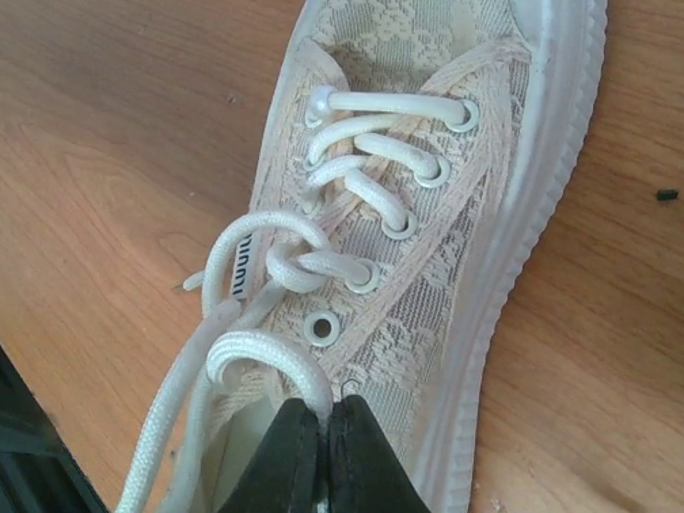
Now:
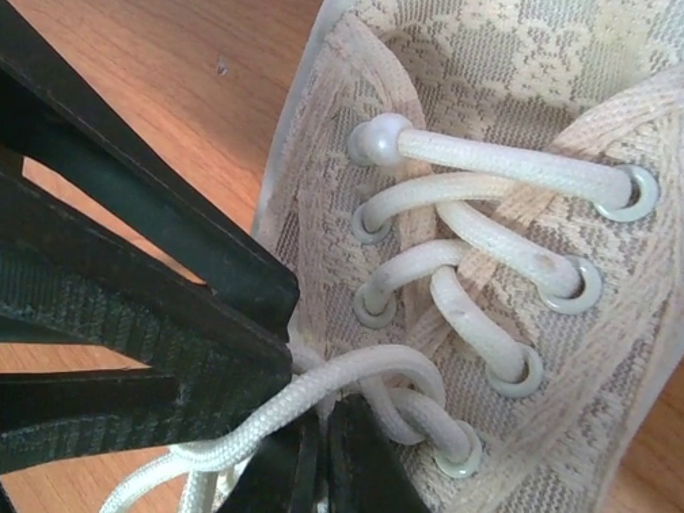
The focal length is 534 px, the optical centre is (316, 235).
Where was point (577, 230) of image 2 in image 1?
[436, 138]
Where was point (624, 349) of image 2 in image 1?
[462, 204]
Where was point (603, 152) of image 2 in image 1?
[448, 92]
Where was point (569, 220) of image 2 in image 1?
[431, 133]
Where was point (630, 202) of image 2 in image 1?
[464, 121]
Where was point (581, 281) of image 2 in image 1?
[438, 168]
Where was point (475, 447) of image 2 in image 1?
[374, 273]
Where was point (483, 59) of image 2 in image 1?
[394, 58]
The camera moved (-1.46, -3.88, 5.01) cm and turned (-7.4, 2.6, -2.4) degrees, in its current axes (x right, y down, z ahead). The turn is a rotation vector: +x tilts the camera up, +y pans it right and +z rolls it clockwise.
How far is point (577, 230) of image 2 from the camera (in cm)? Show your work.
Match in image 1: (436, 138)
Lens distortion: small
With the camera's turn undone = (436, 138) rotated by (7.4, -2.6, 2.4) degrees = (420, 71)
Parallax in y = 71 − 230 = -159 px
Pixels from centre = 71 − 235 = -164 px
Depth = (focal length × move down − pixels from centre × move ahead) / parallax = (534 × (-3.88) − (-164) × 5.01) / (-159) = (-2071.92 − (-821.64)) / (-159) = -1250.28 / (-159) = 7.9 cm
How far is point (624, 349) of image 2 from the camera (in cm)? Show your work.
Match in image 1: (462, 204)
Lens distortion: small
With the camera's turn undone = (462, 204) rotated by (7.4, -2.6, 2.4) degrees = (441, 140)
Parallax in y = 140 − 349 = -209 px
Pixels from centre = 140 − 235 = -95 px
Depth = (focal length × move down − pixels from centre × move ahead) / parallax = (534 × (-3.88) − (-95) × 5.01) / (-209) = (-2071.92 − (-475.95)) / (-209) = -1595.97 / (-209) = 7.6 cm
